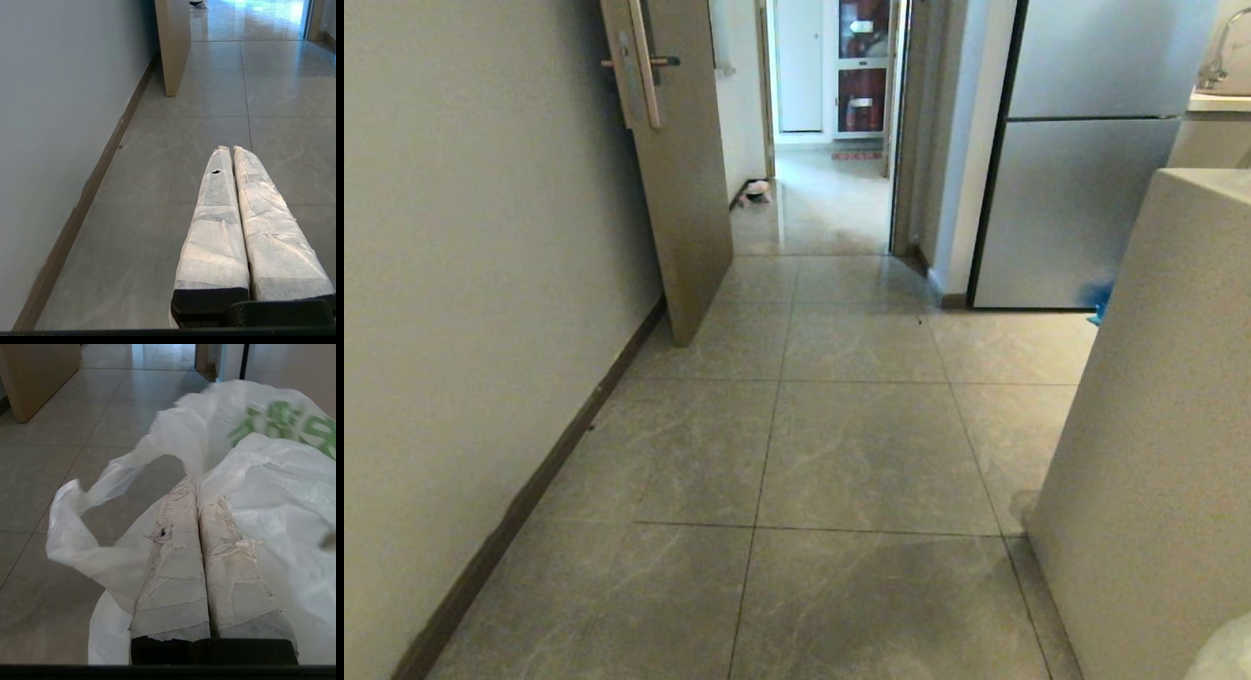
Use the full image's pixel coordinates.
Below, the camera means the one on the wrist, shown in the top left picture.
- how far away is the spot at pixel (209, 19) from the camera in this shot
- 302.7 cm
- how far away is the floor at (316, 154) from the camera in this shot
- 122.3 cm
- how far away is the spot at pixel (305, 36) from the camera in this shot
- 237.3 cm
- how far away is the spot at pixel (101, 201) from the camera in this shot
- 113.9 cm
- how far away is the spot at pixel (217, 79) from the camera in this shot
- 189.0 cm
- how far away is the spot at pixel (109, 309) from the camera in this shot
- 81.6 cm
